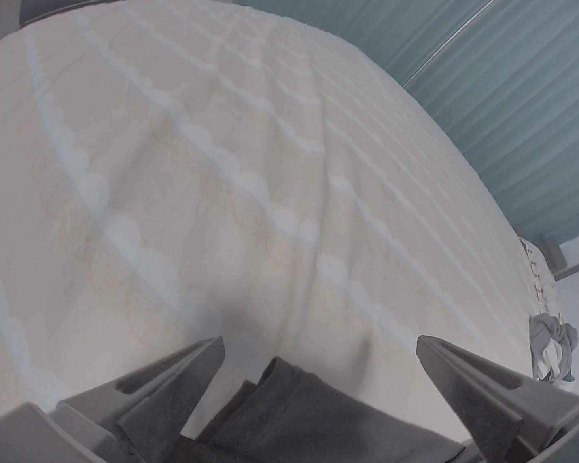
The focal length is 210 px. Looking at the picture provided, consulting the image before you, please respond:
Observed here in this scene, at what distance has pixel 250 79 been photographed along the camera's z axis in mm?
204

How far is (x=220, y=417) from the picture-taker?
0.237 feet

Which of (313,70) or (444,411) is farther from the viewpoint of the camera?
(313,70)

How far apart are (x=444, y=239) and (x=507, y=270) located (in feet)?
1.39

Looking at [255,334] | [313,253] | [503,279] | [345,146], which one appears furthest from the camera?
[503,279]

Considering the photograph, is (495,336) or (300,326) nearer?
(300,326)

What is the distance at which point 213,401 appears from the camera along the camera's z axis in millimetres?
76

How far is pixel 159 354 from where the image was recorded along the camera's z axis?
0.08 m

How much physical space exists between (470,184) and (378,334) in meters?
0.73

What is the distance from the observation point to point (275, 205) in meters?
0.14

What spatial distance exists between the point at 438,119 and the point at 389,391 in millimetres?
1520

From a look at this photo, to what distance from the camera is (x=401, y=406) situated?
106 millimetres

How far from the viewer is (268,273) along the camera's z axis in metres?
0.12

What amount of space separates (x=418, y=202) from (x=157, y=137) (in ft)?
0.95

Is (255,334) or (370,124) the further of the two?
(370,124)

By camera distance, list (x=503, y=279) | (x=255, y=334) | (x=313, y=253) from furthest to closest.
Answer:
(x=503, y=279) → (x=313, y=253) → (x=255, y=334)

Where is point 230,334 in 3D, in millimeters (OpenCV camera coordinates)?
(-29, 49, 94)

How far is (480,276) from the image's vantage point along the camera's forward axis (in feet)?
0.86

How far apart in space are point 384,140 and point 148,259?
334 millimetres

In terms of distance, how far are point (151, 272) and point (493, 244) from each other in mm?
680

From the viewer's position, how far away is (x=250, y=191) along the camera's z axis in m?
0.14

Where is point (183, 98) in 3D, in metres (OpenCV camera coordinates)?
(-0.089, -0.108, 0.149)

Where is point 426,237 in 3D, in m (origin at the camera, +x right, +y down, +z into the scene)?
(0.161, 0.007, 0.217)
